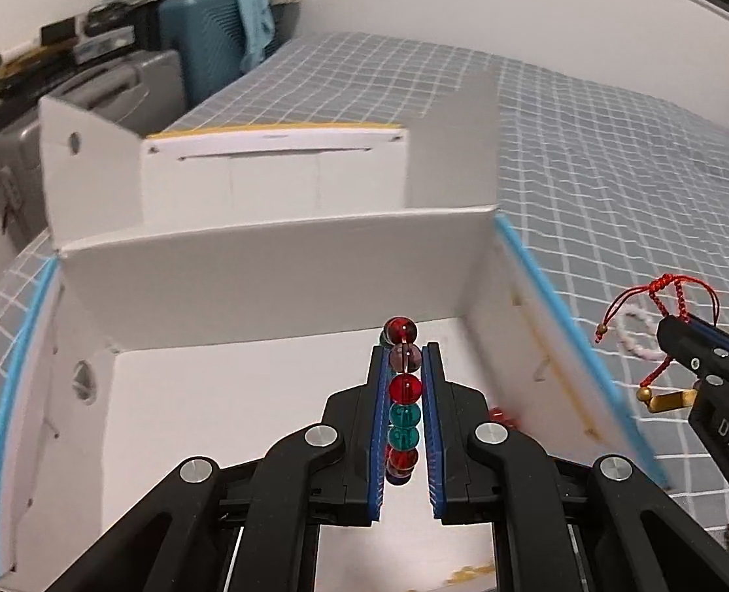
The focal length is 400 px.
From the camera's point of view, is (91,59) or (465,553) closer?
(465,553)

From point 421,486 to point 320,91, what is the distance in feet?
2.663

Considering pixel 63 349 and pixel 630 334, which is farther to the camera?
pixel 630 334

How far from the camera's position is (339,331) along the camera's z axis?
34.5 centimetres

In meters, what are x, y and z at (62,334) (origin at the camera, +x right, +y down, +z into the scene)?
(-0.214, 0.032, 0.224)

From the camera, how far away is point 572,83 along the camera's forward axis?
0.885m

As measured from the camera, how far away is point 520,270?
25.7cm

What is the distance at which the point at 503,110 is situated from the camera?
781 millimetres

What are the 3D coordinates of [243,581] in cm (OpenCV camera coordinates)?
(-1.8, 4.0, 4.4)

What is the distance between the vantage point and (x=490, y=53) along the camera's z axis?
965mm

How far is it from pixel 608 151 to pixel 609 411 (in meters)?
0.742

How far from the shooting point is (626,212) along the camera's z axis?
20.97 inches

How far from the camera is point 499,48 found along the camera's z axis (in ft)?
3.110

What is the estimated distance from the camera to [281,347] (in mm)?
332

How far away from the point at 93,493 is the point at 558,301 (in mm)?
346

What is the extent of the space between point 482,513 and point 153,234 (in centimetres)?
25.1

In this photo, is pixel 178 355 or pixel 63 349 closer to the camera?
pixel 63 349

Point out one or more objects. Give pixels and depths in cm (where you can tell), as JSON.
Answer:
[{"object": "open white box", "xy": [276, 266], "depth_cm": 27.9}, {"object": "multicoloured bead bracelet", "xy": [405, 391]}]
